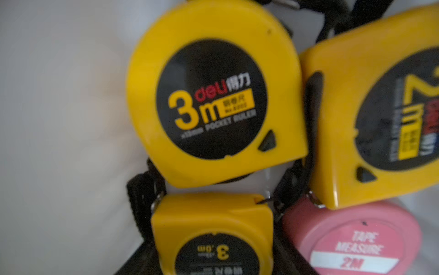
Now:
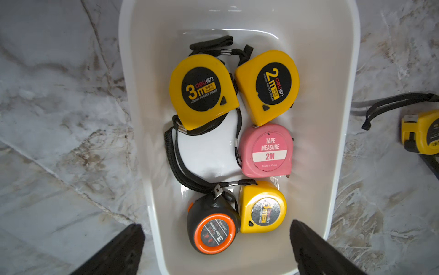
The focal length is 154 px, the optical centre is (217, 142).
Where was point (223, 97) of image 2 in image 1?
[269, 132]
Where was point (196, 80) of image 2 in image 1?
[200, 79]
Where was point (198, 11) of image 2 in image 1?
out of view
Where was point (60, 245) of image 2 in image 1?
out of view
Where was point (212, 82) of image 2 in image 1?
[246, 90]
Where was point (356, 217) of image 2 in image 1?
out of view
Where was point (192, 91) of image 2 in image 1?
[186, 108]
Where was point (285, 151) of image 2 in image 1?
[392, 261]
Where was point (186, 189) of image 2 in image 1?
hidden
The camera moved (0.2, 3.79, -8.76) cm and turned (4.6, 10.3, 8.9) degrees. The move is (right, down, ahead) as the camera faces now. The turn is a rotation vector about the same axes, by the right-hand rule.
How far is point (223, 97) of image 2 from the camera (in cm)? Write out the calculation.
Match in image 1: (269, 132)
Lens distortion: small
With the camera's turn undone = (269, 132) rotated by (-4.6, -10.3, -8.9) degrees = (238, 139)
Disparity in y = 139 - 97 = 42 px
Pixels from centre = 139 - 142 = -3 px
Depth = (focal length * move down - pixels from centre * move ahead) / disparity = (154 * 3.79 - (-3) * (-8.76)) / 42 = (583.66 - 26.28) / 42 = 557.38 / 42 = 13.3 cm
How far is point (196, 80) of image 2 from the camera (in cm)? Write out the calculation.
Match in image 1: (200, 79)
Lens distortion: small
With the camera's turn undone = (200, 79) rotated by (-4.6, -10.3, -8.9) degrees = (163, 96)
Disparity in x = 163 - 196 = -33 px
Pixels from centre = 163 - 217 = -54 px
Depth = (focal length * move right - pixels from centre * move ahead) / disparity = (154 * 0.2 - (-54) * (-8.76)) / (-33) = (30.8 - 473.04) / (-33) = -442.24 / (-33) = 13.4 cm
